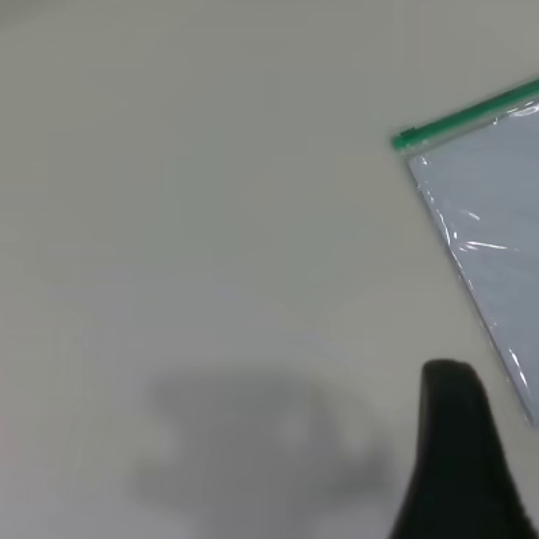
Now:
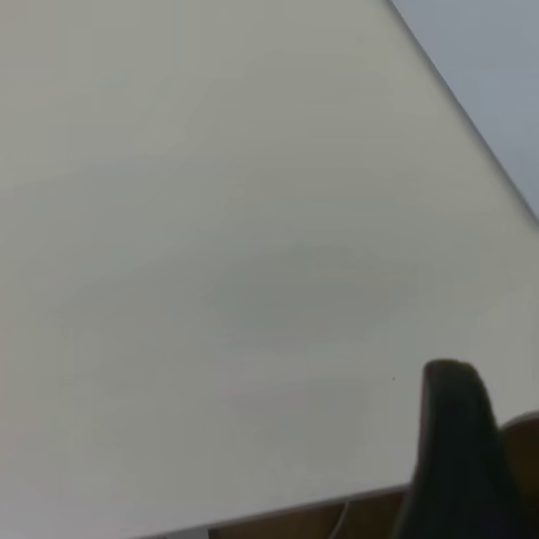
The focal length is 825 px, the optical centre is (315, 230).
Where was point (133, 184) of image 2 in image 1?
[178, 365]
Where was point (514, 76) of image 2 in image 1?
[525, 267]
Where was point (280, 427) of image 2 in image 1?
out of view
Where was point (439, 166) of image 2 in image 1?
[454, 358]
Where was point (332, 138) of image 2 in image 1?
[359, 324]
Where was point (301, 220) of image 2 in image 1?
[330, 408]
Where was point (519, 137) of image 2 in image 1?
[526, 332]
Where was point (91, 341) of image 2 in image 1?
[149, 520]
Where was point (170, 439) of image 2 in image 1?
out of view
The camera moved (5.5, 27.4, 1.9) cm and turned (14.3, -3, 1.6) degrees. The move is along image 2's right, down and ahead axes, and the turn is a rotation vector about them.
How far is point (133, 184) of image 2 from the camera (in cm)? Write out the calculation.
In image 1: (178, 365)
Lens distortion: small
With the camera's turn undone = (178, 365) rotated by (-14.3, 3, -1.6) degrees = (221, 592)
Shift in y = 592 − 184 = 408 px
Pixels from centre = 592 − 230 = 362 px
Depth = (focal length × move down − pixels from centre × move ahead) / shift = (825 × 27.4 − 362 × 1.9) / 408 = (22605 − 687.8) / 408 = 21917.2 / 408 = 53.7 cm
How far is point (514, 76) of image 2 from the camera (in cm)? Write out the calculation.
In image 1: (525, 267)
Lens distortion: small
With the camera's turn undone = (525, 267) rotated by (-14.3, 3, -1.6) degrees = (586, 475)
Shift in y = 475 − 76 = 399 px
Pixels from centre = 475 − 230 = 245 px
Depth = (focal length × move down − pixels from centre × move ahead) / shift = (825 × 27.4 − 245 × 1.9) / 399 = (22605 − 465.5) / 399 = 22139.5 / 399 = 55.5 cm
